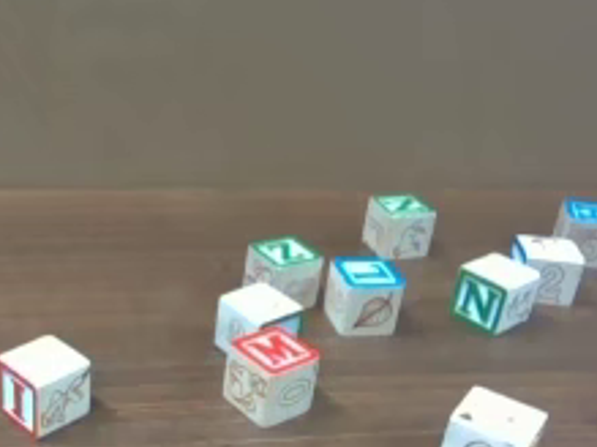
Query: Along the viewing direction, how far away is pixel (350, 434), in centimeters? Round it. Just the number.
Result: 40
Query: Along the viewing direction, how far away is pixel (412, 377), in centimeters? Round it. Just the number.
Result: 45
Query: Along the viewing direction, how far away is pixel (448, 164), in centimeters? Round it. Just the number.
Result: 68
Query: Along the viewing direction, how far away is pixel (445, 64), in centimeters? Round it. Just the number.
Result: 65
